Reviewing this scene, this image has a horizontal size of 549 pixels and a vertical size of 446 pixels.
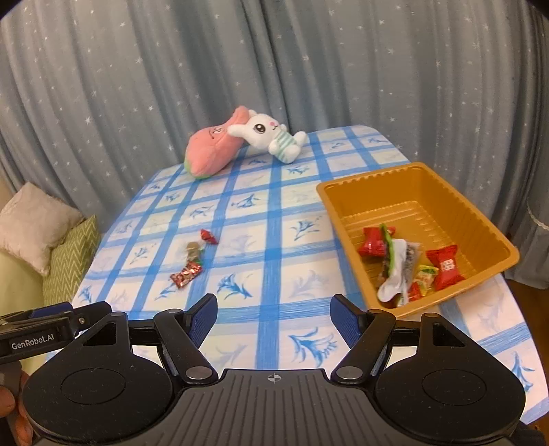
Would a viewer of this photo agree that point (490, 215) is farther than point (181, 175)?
Yes

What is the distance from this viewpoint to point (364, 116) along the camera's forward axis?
81.2cm

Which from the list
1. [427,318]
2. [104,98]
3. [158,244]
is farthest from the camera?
[104,98]

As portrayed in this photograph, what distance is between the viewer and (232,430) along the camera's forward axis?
39mm

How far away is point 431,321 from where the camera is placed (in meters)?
0.08

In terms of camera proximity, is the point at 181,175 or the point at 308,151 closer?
the point at 308,151

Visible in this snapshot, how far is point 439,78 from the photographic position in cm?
69.6

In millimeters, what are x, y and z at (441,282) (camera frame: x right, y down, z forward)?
(211, 55, 270)

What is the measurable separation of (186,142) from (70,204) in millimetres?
781

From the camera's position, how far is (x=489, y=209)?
2.981ft

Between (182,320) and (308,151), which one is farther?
(308,151)

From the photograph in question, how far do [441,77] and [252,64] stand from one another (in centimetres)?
71.9

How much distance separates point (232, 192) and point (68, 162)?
0.96 meters

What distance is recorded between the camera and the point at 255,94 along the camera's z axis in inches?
28.53

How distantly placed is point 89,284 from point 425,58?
123.6 cm

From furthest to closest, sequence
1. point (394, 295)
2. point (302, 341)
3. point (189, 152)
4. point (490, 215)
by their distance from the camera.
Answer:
point (490, 215)
point (189, 152)
point (302, 341)
point (394, 295)

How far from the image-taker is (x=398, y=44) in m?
0.59

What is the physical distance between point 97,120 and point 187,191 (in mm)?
597

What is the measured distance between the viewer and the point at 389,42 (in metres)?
0.60

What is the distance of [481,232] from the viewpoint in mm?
266

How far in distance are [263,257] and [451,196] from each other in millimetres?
318

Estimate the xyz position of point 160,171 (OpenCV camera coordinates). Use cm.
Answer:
(-43.1, -25.5, 89.6)

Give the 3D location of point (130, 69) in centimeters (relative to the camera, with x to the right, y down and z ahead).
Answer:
(-50.6, -59.7, 66.5)
